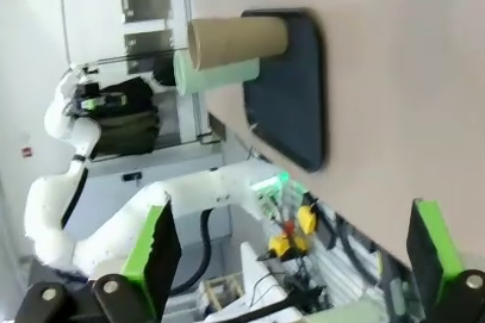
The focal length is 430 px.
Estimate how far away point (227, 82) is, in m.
0.843
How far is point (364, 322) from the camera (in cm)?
82.6
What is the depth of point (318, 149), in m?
0.653
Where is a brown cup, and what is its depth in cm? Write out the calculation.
Position in the image: (219, 41)
Edge pixels: (188, 45), (288, 35)
Size in pixels = √((288 - 188)² + (45 - 35)²) = 100 px
Real size ≈ 16.7 cm
Depth = focal length × real size / size in pixels = 430 × 16.7 / 100 = 71.8 cm
